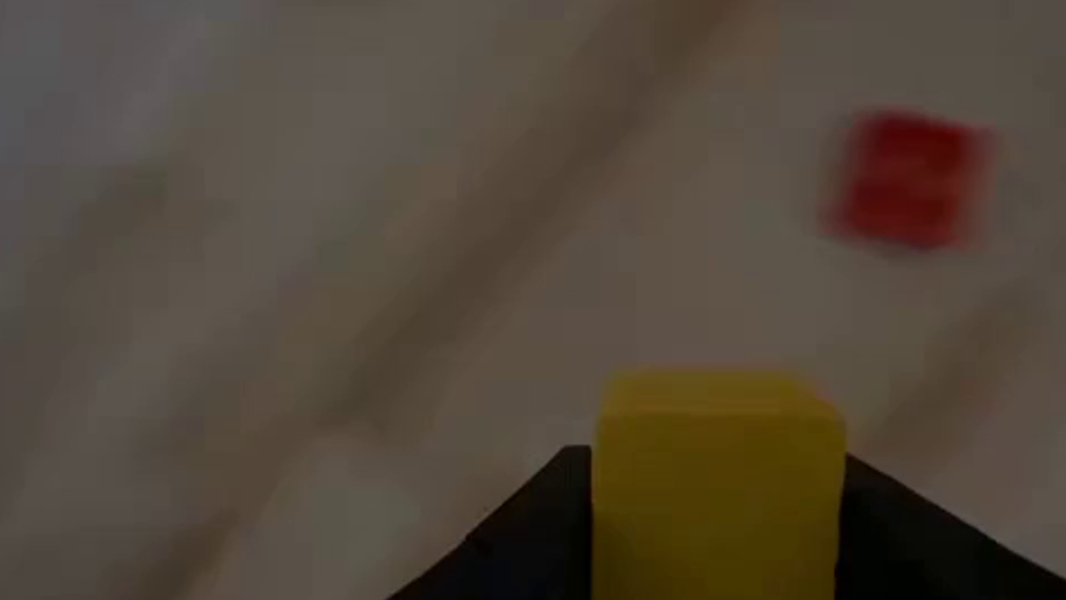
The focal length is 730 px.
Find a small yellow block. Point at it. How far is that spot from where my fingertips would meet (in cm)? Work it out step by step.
Where the fingertips would meet: pixel (708, 485), depth ≈ 11.0 cm
Small yellow block: pixel (718, 511), depth ≈ 8.5 cm
Ahead = object depth − fingertip depth = 8.5 − 11.0 = -2.5 cm
Right of the fingertips ≈ -0.1 cm
Down from the fingertips ≈ -0.1 cm
Total distance = √(ahead² + right² + down²) = √((-2.5)² + (-0.1)² + (-0.1)²) = 2.5 cm
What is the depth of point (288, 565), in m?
0.233
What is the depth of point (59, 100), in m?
0.229
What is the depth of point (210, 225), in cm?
22.8
